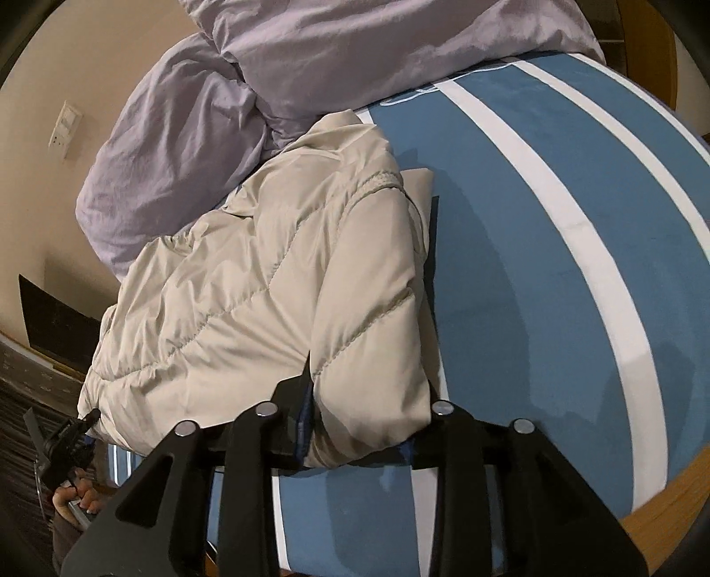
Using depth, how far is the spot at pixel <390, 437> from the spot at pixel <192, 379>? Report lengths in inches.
~5.7 inches.
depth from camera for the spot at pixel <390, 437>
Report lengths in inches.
~2.9 inches.
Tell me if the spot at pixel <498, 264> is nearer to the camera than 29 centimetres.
Yes.
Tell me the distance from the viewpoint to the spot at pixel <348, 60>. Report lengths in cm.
~26.9 centimetres.
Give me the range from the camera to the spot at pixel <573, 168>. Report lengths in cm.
~15.5 centimetres.
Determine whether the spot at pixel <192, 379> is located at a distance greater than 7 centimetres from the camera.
Yes.
